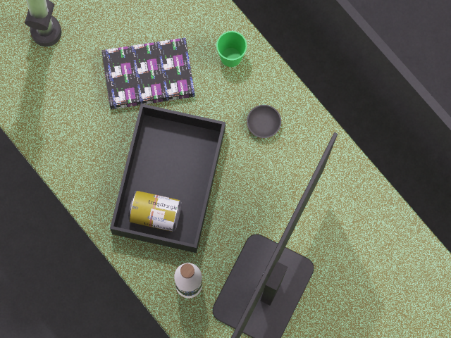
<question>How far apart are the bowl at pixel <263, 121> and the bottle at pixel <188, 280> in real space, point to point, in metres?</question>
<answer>approximately 0.47 m</answer>
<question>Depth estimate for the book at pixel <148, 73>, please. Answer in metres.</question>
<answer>approximately 3.07 m</answer>
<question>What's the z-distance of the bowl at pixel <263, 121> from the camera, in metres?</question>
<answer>approximately 3.08 m</answer>
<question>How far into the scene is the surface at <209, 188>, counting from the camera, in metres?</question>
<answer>approximately 2.97 m</answer>
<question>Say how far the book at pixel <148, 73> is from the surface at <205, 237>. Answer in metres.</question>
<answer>approximately 0.41 m</answer>
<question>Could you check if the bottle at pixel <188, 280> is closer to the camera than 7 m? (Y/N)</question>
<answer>Y</answer>
